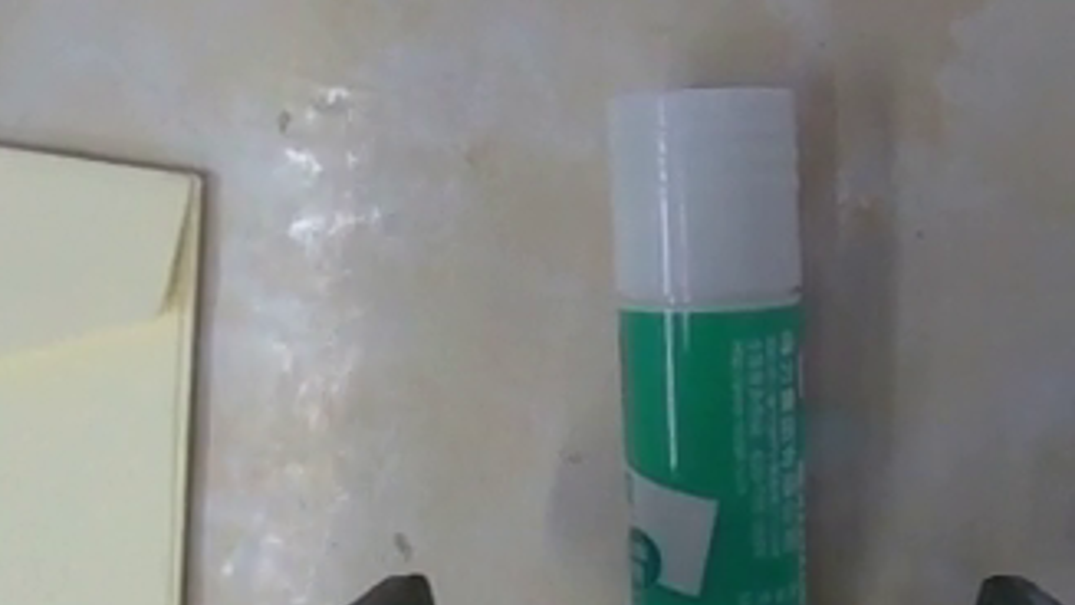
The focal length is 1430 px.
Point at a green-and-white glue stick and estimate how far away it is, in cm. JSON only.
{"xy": [701, 143], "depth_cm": 14.6}
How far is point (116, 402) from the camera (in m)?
0.187
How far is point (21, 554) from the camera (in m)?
0.195
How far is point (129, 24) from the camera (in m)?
0.177
